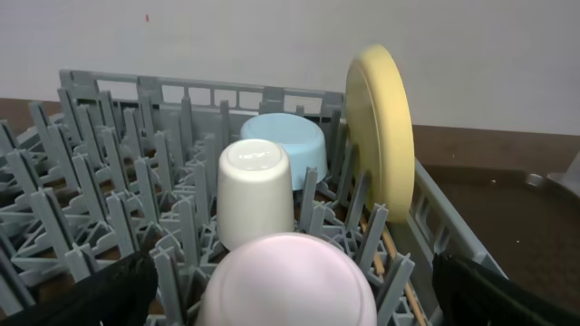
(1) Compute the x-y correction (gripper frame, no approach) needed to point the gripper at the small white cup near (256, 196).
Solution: left 2.9 cm; down 5.9 cm
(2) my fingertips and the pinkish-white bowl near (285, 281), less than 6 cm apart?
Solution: no
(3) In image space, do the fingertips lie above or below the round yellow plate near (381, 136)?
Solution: below
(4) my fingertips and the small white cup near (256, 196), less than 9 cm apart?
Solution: no
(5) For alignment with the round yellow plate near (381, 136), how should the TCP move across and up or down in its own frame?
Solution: right 7.9 cm; down 2.0 cm
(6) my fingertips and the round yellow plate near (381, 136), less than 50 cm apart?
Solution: yes
